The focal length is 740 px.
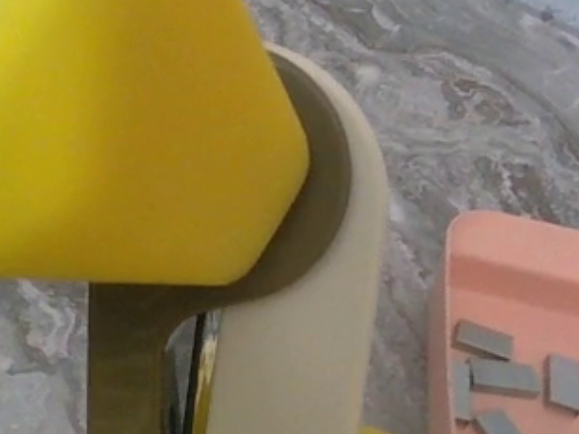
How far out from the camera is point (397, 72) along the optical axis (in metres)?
0.465

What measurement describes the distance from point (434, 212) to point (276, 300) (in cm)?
31.6

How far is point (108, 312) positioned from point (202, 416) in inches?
0.65

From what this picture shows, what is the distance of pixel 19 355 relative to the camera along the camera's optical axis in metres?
0.274

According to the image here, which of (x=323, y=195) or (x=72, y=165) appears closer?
(x=72, y=165)

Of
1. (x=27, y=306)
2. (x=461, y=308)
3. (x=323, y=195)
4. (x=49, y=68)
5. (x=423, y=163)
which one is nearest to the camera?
(x=49, y=68)

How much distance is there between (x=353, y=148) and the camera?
0.070m

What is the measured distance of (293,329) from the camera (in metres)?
0.072

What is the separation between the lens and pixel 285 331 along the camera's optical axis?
0.072 metres

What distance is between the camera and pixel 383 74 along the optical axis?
0.460m

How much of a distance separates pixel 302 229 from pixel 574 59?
1.636 feet

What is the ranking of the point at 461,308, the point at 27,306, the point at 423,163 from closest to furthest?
1. the point at 27,306
2. the point at 461,308
3. the point at 423,163

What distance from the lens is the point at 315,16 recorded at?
0.496m

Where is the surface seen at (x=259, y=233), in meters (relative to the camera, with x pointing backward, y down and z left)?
(-0.068, 0.001, 0.003)

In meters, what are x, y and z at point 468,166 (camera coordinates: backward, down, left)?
(-0.412, -0.027, -0.096)

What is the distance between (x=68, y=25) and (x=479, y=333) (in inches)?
11.94

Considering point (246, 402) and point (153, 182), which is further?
point (246, 402)

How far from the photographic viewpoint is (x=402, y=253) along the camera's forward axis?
0.355m

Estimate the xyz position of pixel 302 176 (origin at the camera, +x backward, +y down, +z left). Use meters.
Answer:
(-0.070, -0.004, -0.001)

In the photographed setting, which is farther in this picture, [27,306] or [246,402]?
[27,306]

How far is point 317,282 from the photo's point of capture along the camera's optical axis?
72 mm

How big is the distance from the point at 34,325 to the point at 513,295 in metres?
0.209

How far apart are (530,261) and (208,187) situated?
0.973 ft
